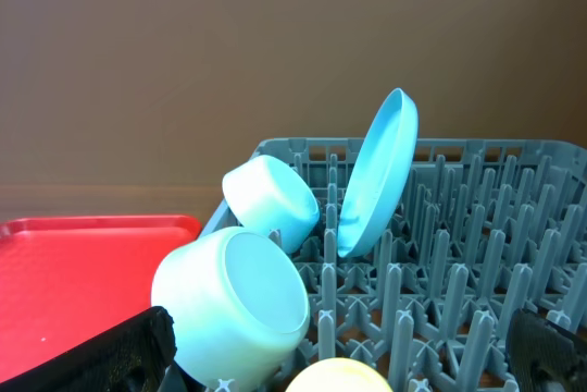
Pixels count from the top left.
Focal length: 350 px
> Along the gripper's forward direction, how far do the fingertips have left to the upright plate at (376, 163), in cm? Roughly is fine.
~34 centimetres
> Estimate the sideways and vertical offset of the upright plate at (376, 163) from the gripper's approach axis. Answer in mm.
Right 43 millimetres, then down 75 millimetres
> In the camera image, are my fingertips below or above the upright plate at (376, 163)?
Below
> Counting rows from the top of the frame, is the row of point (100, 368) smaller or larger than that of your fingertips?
Larger
